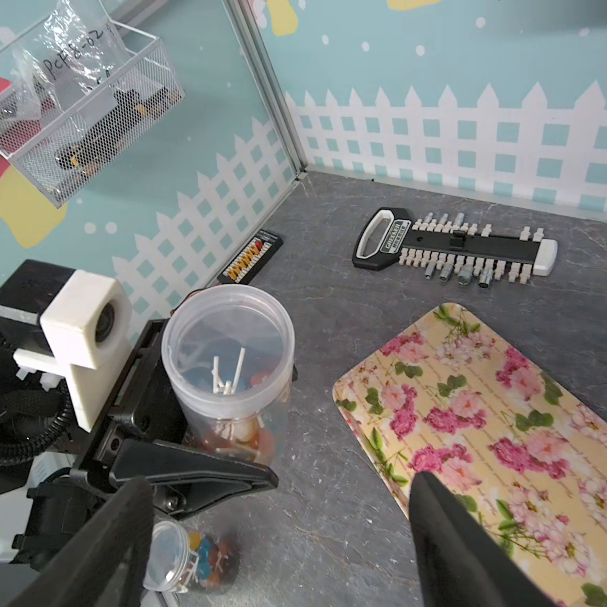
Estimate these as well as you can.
Q1. The translucent lid located at (227, 319): offset from the fingertips, in the hand frame?
Options: 2 cm left / 1 cm up / 8 cm forward | 2 cm right / 1 cm up / 8 cm forward
A1. 2 cm left / 1 cm up / 8 cm forward

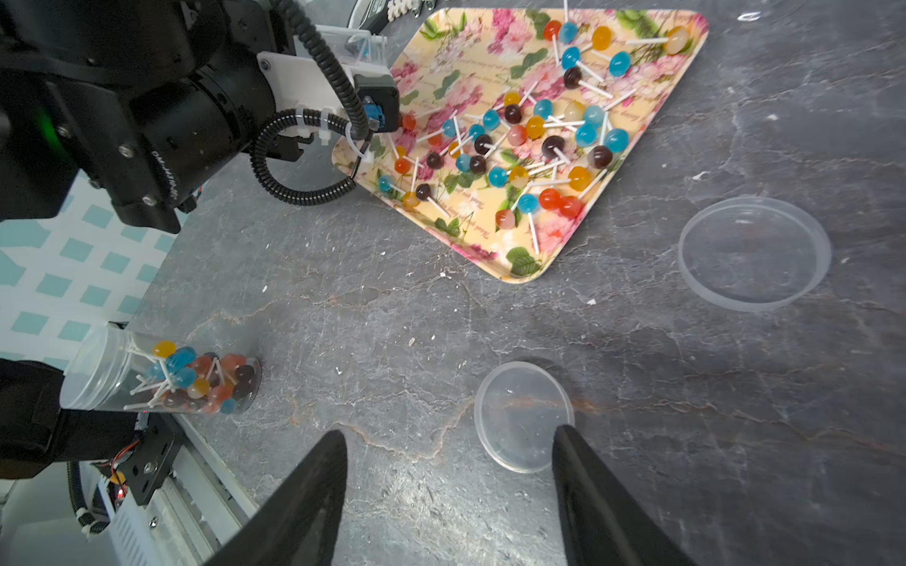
Q2. The flowered tray located at (476, 54): offset from the fingertips, in the hand frame?
Options: 3 cm right / 13 cm up / 32 cm forward | 3 cm right / 13 cm down / 32 cm forward | 3 cm left / 13 cm down / 32 cm forward | 3 cm left / 13 cm up / 32 cm forward
A2. 3 cm right / 13 cm up / 32 cm forward

